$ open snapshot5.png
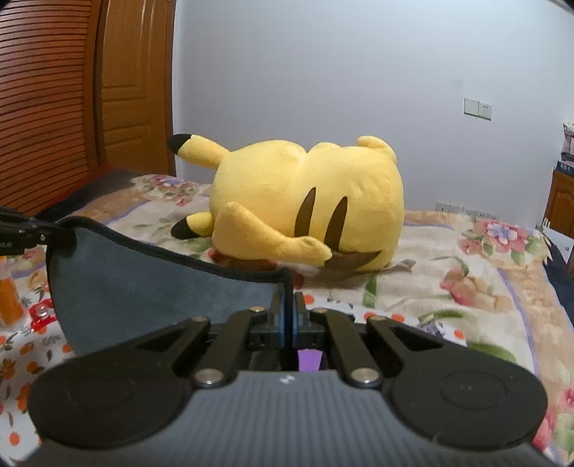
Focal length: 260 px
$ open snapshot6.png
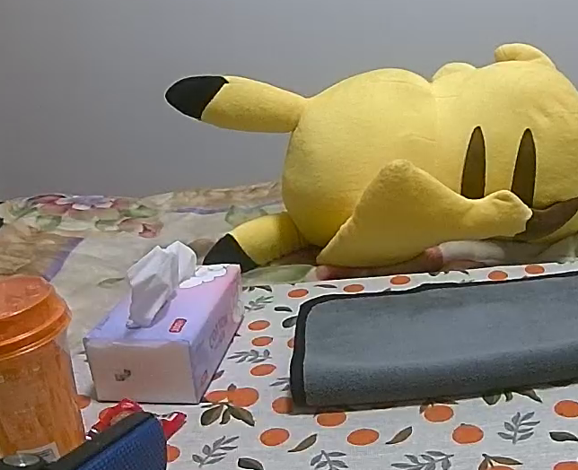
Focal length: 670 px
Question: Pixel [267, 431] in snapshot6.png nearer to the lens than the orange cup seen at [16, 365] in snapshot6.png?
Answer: No.

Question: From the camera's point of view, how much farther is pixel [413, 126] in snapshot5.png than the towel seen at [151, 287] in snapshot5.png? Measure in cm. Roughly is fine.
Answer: Looks like 107 centimeters.

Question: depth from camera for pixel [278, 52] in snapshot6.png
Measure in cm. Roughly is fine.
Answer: I'd say 182 centimeters.

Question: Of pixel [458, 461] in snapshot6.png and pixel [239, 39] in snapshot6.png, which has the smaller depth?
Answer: Pixel [458, 461] in snapshot6.png, I think.

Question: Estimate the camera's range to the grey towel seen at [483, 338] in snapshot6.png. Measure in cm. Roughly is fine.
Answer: I'd say 51 centimeters.

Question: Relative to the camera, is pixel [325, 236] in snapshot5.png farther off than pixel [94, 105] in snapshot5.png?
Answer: No.

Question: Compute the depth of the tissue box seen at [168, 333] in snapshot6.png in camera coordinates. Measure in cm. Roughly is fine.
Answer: It's about 50 centimeters away.

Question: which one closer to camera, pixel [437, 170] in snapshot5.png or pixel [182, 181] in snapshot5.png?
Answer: Going with pixel [182, 181] in snapshot5.png.

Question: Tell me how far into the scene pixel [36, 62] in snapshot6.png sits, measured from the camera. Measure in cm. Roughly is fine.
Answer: Looks like 188 centimeters.

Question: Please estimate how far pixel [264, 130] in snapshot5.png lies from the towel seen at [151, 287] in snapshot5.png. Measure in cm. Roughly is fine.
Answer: Somewhere around 155 centimeters.

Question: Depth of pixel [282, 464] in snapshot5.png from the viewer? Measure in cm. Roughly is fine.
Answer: Its depth is about 3 centimeters.

